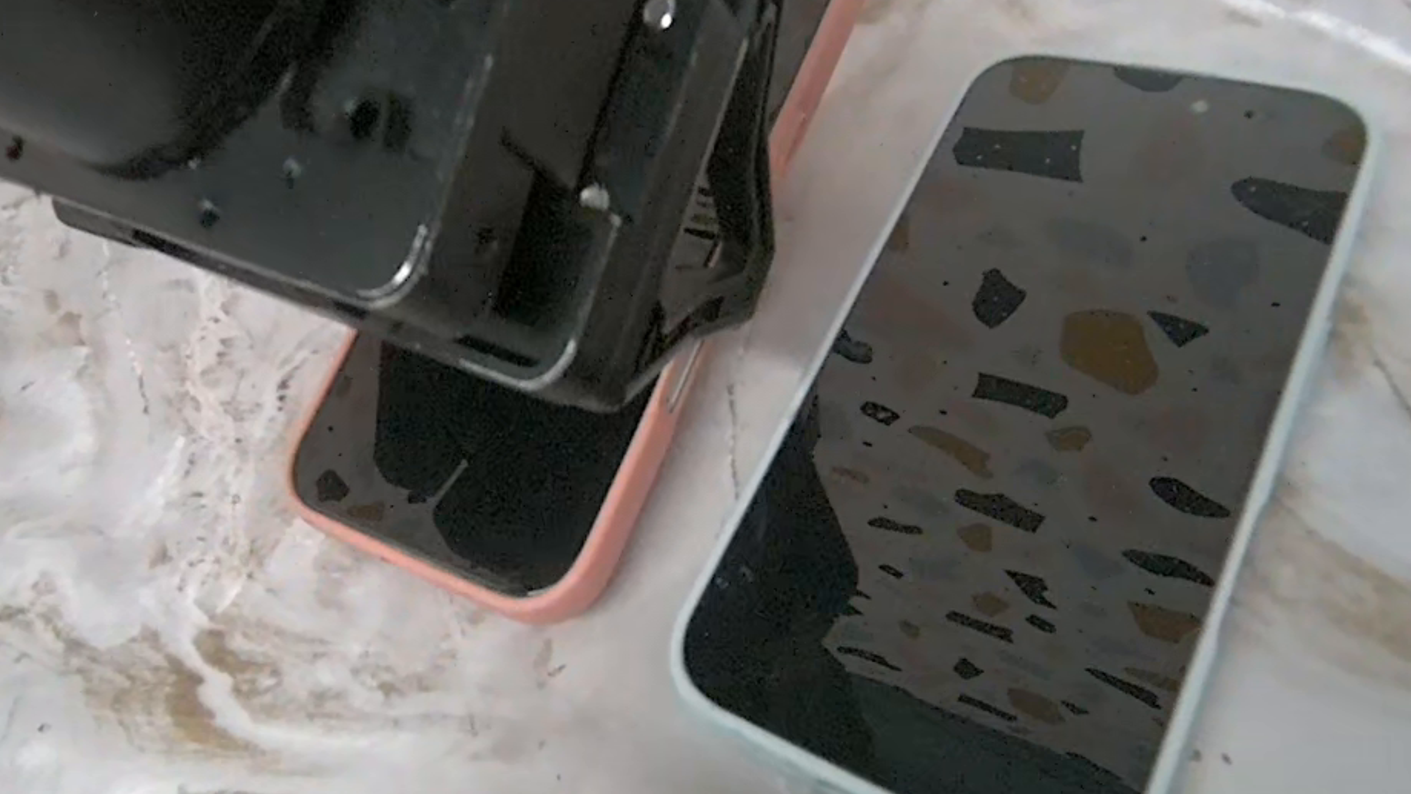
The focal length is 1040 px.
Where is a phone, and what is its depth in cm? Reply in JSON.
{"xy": [492, 484], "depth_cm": 19.6}
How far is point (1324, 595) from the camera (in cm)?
15.7
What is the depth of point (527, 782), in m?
0.176
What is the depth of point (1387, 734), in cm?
14.6
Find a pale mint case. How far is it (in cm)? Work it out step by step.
Position in the image: (1037, 438)
Endpoints: (840, 325), (1253, 529)
Size in pixels = √((1253 - 840)² + (529 - 325)²) = 461 px
Real size ≈ 7.2 cm
Distance from the camera = focal length · real size / size in pixels = 1040 · 7.2 / 461 = 16.2 cm
